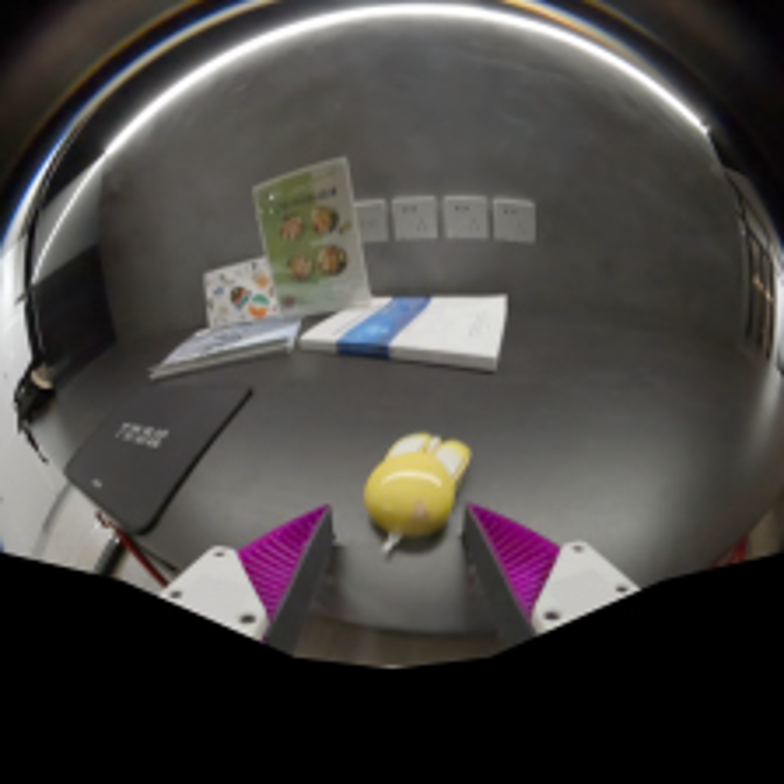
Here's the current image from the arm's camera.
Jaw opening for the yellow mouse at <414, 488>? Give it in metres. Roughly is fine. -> 0.05 m.
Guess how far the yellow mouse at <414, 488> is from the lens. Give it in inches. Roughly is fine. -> 7 in.
